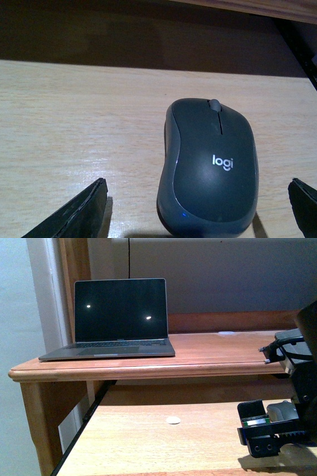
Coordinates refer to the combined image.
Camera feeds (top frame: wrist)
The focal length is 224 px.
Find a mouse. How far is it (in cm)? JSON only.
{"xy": [208, 168], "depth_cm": 10.9}
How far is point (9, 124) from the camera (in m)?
0.134
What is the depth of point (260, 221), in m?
0.135
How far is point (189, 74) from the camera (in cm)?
19.3
